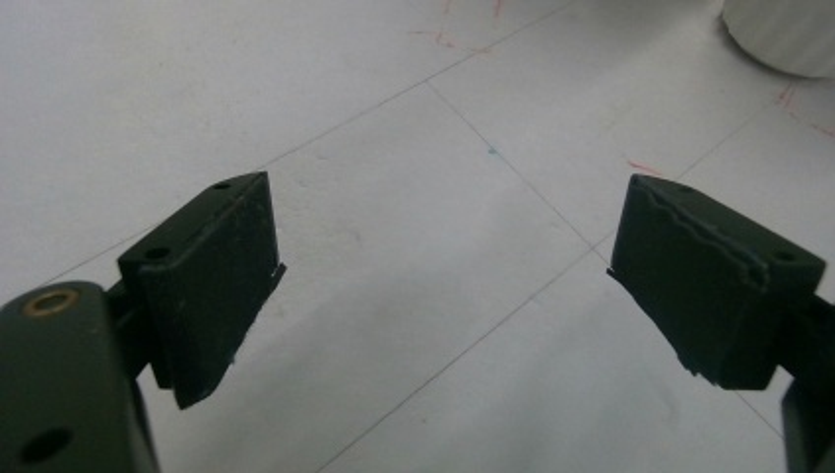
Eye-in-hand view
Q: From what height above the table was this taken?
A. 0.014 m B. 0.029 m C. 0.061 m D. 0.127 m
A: D. 0.127 m
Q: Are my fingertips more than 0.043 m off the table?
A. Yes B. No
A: B. No
